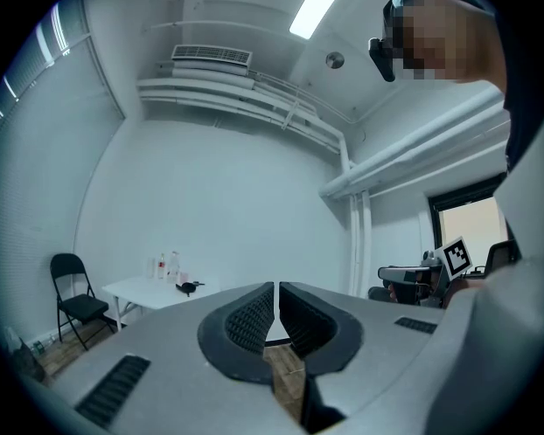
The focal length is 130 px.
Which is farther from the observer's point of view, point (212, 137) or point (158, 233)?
point (212, 137)

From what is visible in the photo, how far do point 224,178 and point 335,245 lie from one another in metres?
1.753

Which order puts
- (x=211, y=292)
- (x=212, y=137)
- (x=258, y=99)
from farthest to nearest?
1. (x=212, y=137)
2. (x=258, y=99)
3. (x=211, y=292)

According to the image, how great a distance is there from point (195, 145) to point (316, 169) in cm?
178.5

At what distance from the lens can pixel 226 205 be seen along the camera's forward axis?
1425mm

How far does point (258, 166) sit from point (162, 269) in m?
1.616

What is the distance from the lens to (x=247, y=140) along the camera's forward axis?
1.709 meters

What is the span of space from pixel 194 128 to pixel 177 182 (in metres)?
0.849

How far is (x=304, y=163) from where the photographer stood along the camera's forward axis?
6.372 ft

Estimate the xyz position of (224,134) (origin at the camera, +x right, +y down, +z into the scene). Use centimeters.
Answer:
(-66.4, -114.7, 160.9)

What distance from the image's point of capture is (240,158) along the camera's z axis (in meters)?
1.611

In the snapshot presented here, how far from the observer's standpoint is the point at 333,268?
1708mm

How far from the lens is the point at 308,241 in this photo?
1.664 meters

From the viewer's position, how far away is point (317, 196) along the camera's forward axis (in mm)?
1871

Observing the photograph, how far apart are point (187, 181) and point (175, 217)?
428 millimetres

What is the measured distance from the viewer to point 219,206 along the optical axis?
1.400 m

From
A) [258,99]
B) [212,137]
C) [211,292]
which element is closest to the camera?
[211,292]

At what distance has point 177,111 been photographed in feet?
4.761

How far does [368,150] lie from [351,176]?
0.684 metres

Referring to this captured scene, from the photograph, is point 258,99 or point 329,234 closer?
point 258,99

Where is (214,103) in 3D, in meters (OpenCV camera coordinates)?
(-0.741, -1.463, 1.311)

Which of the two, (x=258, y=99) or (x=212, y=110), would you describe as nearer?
(x=258, y=99)

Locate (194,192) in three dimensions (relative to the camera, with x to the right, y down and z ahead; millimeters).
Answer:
(-858, -277, 1340)
